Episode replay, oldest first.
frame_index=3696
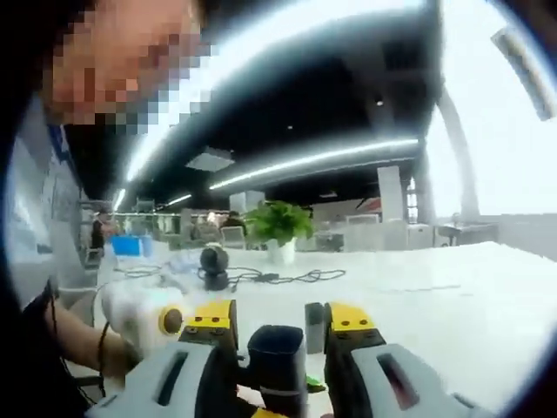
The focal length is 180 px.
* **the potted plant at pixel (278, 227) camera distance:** 0.89 meters
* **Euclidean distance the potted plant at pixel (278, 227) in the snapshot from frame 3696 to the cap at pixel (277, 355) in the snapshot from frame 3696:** 0.81 meters
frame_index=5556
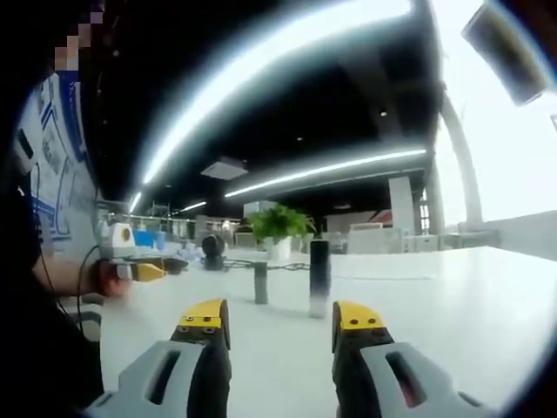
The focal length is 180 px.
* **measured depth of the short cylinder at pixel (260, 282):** 0.33 meters
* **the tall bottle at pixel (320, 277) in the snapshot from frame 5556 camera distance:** 0.26 meters
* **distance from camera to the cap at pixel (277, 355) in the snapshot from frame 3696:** 0.08 meters
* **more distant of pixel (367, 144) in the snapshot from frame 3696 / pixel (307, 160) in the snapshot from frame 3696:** pixel (307, 160) in the snapshot from frame 3696
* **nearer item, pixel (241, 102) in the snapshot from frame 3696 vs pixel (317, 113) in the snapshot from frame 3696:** pixel (241, 102) in the snapshot from frame 3696
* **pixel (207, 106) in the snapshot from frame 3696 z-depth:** 2.32 meters
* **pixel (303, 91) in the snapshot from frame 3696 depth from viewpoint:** 2.21 meters
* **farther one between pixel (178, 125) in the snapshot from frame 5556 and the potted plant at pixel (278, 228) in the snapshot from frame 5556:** pixel (178, 125) in the snapshot from frame 5556
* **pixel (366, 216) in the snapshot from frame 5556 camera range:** 4.79 meters
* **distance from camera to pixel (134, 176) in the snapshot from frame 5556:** 3.67 meters
